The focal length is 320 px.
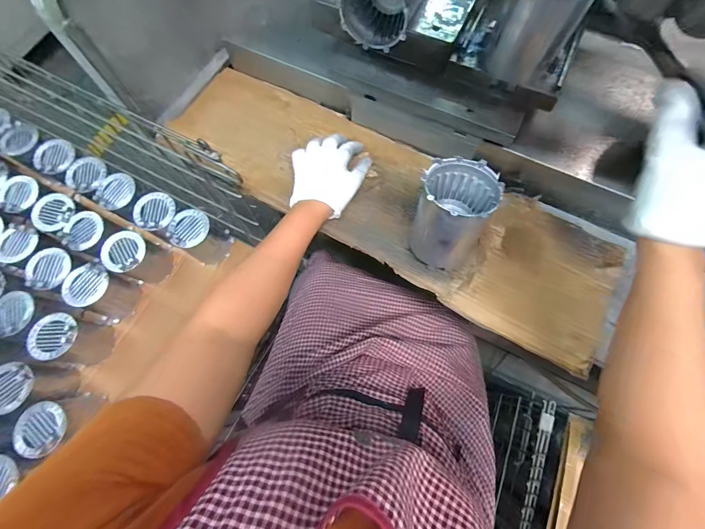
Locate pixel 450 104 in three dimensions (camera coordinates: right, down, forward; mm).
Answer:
(137, -223, 450)

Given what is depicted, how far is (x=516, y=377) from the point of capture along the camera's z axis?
1.131 meters

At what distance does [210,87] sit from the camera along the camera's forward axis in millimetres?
591

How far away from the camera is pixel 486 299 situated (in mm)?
462

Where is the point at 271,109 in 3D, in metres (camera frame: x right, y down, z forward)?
(-0.144, -0.275, 0.574)

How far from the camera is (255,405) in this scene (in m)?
0.503

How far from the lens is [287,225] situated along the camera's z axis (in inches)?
16.80

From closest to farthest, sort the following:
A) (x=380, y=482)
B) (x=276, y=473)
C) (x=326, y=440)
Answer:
(x=380, y=482), (x=276, y=473), (x=326, y=440)

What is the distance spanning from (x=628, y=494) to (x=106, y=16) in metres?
0.760

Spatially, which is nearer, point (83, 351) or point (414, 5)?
point (414, 5)

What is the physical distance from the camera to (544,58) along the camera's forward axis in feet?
1.317

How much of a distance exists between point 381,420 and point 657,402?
0.924ft

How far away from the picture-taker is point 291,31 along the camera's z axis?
555 millimetres

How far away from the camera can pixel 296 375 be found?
1.673ft

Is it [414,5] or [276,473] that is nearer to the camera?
[276,473]

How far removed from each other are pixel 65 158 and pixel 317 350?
28.34 inches

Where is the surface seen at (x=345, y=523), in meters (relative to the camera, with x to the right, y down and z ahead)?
(-0.005, 0.182, 0.226)

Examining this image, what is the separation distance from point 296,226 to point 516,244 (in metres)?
0.324

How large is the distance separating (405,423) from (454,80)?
0.477 meters

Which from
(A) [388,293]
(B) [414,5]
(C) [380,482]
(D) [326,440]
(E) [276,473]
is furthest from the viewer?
(A) [388,293]

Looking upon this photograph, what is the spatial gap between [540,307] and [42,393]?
90.9 centimetres

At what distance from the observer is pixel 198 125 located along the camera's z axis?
532 mm

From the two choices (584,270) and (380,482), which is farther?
(584,270)
